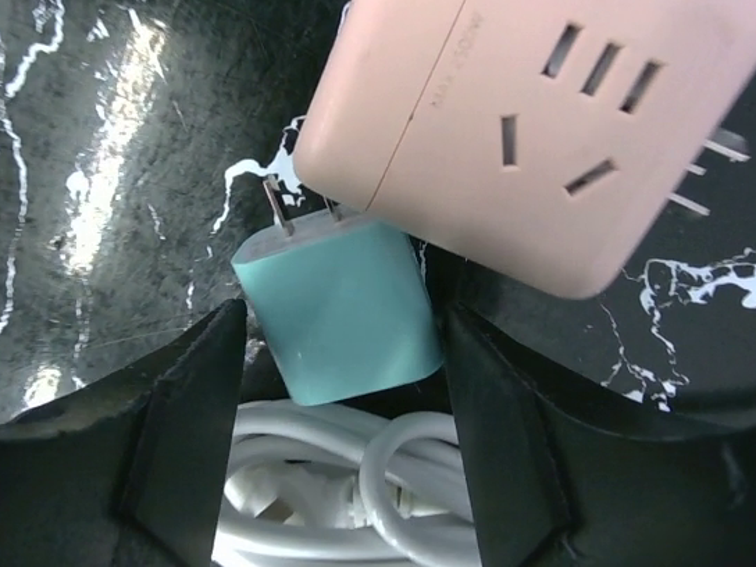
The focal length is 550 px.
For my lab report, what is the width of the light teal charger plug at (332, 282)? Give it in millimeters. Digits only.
40
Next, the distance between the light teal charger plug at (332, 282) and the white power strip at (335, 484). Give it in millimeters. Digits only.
69
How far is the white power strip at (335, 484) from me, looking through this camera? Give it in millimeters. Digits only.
158
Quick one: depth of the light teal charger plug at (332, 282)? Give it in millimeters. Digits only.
126
